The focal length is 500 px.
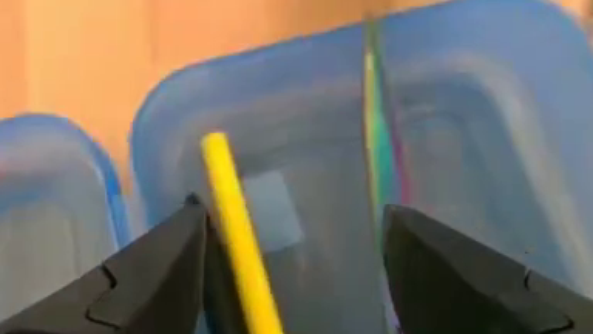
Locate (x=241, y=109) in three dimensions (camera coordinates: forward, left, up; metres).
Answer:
(0.173, 0.020, 0.020)

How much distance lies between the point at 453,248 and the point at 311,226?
85 mm

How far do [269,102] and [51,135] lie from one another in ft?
0.253

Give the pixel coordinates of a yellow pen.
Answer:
(246, 259)

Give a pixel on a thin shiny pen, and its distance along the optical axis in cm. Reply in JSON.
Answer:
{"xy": [380, 167], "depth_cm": 17.4}

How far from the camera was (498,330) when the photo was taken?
2.73 inches

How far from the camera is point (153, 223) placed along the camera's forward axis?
0.159m

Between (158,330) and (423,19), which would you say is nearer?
(158,330)

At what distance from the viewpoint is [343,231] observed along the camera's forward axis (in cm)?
16.8

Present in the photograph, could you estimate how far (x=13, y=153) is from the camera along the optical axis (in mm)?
162

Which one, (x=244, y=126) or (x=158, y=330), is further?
(x=244, y=126)

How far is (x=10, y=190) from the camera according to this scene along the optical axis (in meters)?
0.160

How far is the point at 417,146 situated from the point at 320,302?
6.4 cm

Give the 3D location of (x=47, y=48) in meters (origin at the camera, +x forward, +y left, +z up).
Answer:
(0.173, 0.093, 0.044)

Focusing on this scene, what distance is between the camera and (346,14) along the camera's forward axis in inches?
7.41

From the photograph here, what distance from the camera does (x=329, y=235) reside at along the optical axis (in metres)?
0.168

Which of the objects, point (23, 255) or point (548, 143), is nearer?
point (23, 255)

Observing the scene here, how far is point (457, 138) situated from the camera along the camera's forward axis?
0.183 m

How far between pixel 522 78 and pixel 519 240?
5.9 centimetres
